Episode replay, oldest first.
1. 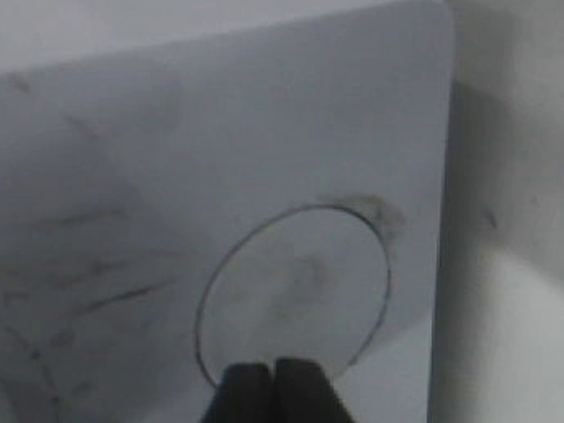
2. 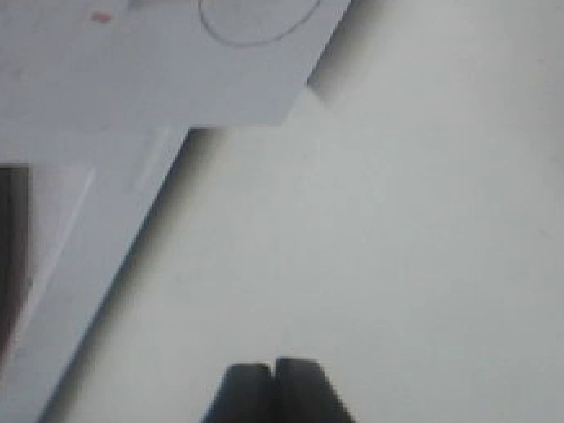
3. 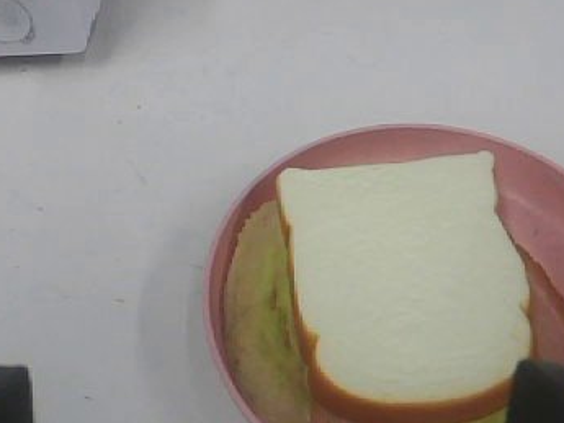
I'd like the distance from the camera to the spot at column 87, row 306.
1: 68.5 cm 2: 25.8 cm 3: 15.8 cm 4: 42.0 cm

4: 42.0 cm

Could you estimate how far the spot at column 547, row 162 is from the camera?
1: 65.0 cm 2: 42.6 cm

2: 42.6 cm

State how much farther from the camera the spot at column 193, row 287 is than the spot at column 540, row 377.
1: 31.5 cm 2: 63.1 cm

1: 31.5 cm

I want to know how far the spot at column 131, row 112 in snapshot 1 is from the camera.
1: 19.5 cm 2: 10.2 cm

2: 10.2 cm

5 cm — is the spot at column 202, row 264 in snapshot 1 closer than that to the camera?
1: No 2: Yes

1: No

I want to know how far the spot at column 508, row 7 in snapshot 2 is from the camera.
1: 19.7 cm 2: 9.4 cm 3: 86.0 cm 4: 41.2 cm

1: 19.7 cm

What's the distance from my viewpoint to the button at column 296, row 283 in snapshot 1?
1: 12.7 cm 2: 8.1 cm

1: 12.7 cm

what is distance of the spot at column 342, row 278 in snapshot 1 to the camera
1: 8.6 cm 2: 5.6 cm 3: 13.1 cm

3: 13.1 cm

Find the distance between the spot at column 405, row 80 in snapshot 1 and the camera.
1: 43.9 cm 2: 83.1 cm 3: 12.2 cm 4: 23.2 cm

3: 12.2 cm

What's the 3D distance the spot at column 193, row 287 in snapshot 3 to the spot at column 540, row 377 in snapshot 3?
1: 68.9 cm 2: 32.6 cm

2: 32.6 cm

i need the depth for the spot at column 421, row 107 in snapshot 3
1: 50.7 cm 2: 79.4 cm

1: 50.7 cm

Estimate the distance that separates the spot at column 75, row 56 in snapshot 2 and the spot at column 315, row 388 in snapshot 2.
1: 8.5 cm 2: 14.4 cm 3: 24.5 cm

1: 8.5 cm

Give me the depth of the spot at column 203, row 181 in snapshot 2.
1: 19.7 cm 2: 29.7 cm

2: 29.7 cm

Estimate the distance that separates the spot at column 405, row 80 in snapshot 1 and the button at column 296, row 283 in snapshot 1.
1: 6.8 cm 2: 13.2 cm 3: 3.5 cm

3: 3.5 cm

